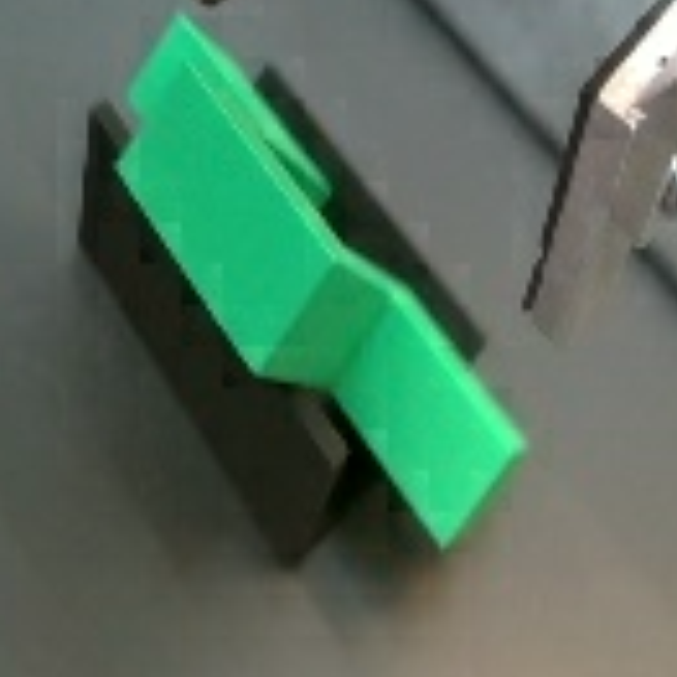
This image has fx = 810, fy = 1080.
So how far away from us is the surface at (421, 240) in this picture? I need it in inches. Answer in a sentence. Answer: Relative to the camera, the surface at (421, 240) sits at a depth of 13.9 inches.
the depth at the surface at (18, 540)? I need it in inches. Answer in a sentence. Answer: The surface at (18, 540) lies at roughly 9.3 inches from the camera.
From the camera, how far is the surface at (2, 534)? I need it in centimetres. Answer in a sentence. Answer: From the lens, the surface at (2, 534) is about 23.5 centimetres away.
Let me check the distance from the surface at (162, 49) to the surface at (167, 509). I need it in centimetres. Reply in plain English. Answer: Straight-line distance, the surface at (162, 49) to the surface at (167, 509): 11.9 centimetres.
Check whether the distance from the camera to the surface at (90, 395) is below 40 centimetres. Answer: Yep.
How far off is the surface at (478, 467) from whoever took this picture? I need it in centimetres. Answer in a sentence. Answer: The camera is separated from the surface at (478, 467) by 23.6 centimetres.
